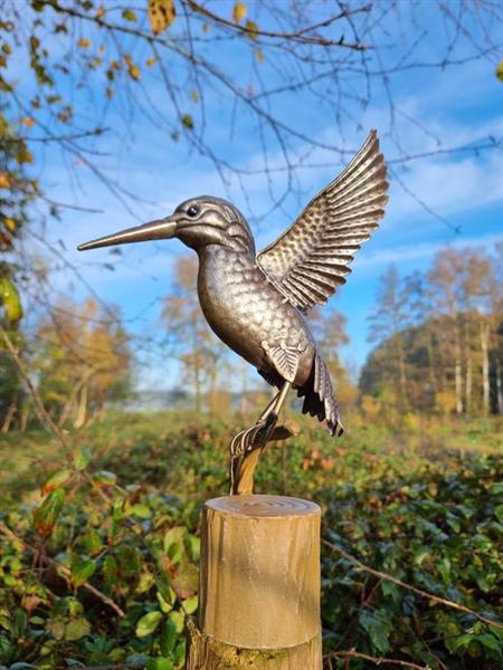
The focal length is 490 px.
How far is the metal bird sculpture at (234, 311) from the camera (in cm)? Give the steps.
Opposite edges: (82, 251), (375, 130)
Real size ≈ 24.9 cm
Apparent size = sqrt((375 - 82)^2 + (251 - 130)^2) = 317 px
Depth = focal length * real size / apparent size = 490 * 24.9 / 317 = 38.5 cm
